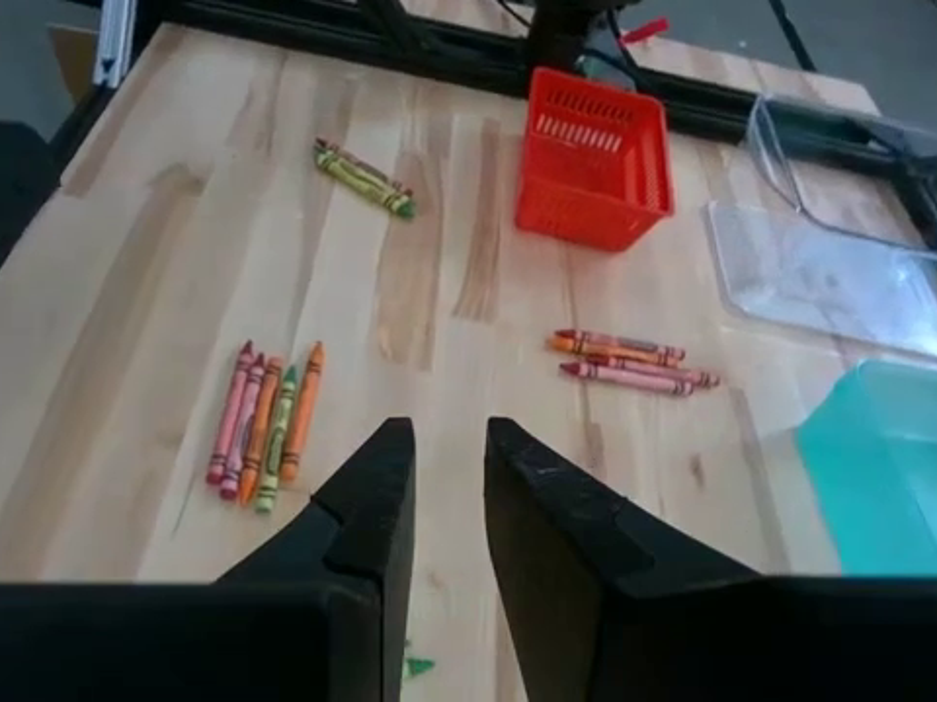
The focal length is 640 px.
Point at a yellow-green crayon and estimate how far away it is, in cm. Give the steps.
Location: (336, 166)
Opposite edges: (314, 153), (415, 213)
Apparent size = √((415 − 314)² + (213 − 153)²) = 117 px
Actual size ≈ 9.3 cm
Depth = focal length × actual size / apparent size = 640 × 9.3 / 117 = 50.9 cm
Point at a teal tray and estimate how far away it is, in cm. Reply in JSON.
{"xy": [914, 437], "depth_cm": 43.3}
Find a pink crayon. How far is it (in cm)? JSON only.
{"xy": [244, 351], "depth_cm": 37.7}
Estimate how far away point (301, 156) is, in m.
0.49
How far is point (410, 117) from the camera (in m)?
0.55
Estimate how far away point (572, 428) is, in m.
0.39
